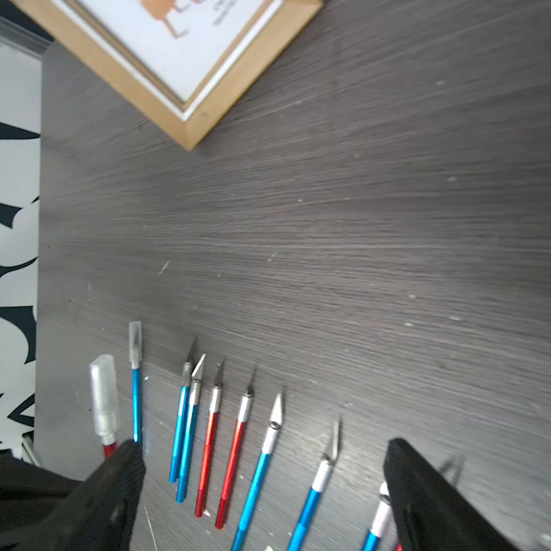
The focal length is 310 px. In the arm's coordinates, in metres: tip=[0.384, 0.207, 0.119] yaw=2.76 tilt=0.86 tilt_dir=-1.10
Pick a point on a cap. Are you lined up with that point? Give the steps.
Cap: at (134, 346)
Where the gripper would land if it went straight down: (393, 384)
Gap right in the picture: about -0.273 m
Gap up in the picture: about -0.007 m (measured parallel to the ground, though from here the point appears above the landing spot)
Picture right, in the arm's axes = (cos(yaw), sin(yaw)) = (cos(2.76), sin(2.76)) = (-0.928, 0.372)
Picture up, in the arm's axes = (-sin(yaw), cos(yaw)) = (-0.372, -0.928)
Move = gap right * picture right + gap up * picture up = -0.273 * (-0.928, 0.372) + (-0.007) * (-0.372, -0.928) = (0.256, -0.095) m
Goal = tip + move = (0.384, 0.207) + (0.256, -0.095) = (0.640, 0.112) m
Distance to move = sqrt(0.256^2 + (-0.095)^2) = 0.273 m
Lined up (within 0.02 m)? 0.273 >= 0.02, so no
